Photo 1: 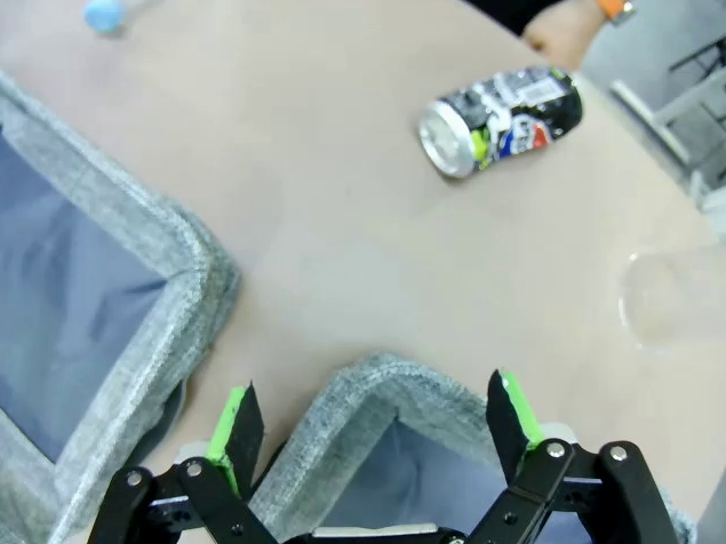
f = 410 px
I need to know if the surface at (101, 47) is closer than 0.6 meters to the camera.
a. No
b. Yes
b
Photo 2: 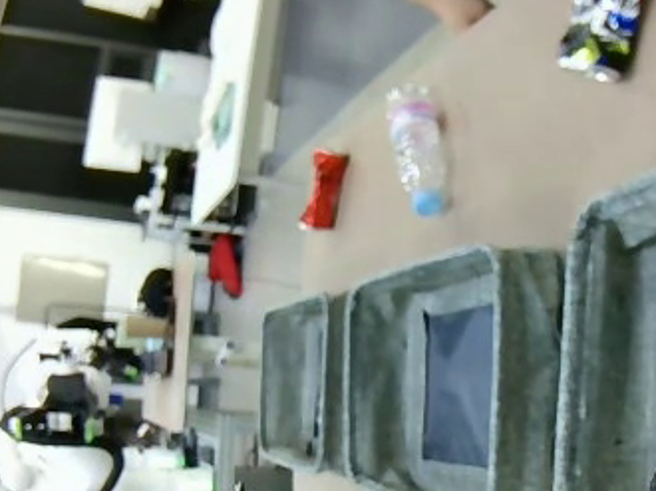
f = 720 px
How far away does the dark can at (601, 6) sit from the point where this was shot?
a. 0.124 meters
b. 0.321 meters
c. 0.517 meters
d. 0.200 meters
c
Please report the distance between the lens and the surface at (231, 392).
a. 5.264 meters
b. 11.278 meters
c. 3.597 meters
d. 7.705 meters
c
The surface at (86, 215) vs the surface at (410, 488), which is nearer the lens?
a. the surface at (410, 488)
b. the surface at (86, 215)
a
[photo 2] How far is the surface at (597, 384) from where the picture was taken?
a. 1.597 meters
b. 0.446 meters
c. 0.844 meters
b
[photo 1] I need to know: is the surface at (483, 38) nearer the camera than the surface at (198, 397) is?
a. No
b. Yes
a
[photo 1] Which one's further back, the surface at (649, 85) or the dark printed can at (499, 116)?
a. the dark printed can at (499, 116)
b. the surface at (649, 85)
b
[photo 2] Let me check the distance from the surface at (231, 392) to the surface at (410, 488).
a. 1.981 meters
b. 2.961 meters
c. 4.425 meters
b
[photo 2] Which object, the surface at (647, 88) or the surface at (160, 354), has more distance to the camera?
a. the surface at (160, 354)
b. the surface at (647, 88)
a
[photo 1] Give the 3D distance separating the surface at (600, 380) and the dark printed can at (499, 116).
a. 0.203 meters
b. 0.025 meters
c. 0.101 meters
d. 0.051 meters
a
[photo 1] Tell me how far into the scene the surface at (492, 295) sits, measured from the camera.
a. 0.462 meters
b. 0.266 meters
b
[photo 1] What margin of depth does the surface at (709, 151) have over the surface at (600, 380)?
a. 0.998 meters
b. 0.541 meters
a
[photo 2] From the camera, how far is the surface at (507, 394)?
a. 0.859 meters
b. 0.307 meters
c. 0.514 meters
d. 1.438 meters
c
